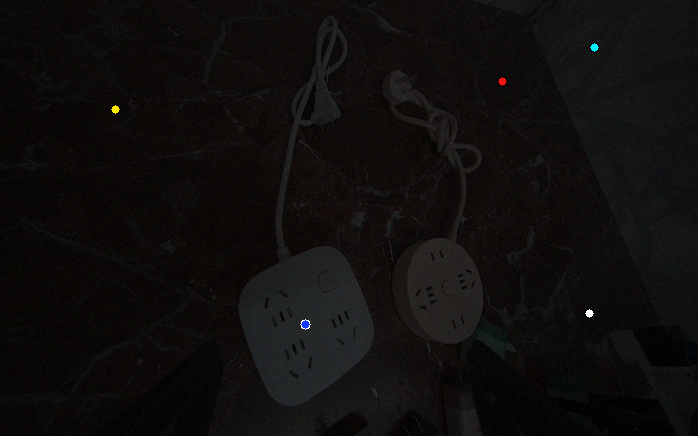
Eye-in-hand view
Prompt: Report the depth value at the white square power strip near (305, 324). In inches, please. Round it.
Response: 8

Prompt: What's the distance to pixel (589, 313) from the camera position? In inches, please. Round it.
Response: 15

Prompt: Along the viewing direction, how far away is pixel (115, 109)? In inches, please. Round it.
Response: 8

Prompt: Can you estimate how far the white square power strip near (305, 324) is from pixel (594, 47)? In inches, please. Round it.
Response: 30

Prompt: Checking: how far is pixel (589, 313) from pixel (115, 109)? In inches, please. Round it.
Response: 25

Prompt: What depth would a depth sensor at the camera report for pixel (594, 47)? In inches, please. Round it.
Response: 21

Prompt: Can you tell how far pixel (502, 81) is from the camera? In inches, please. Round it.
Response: 18

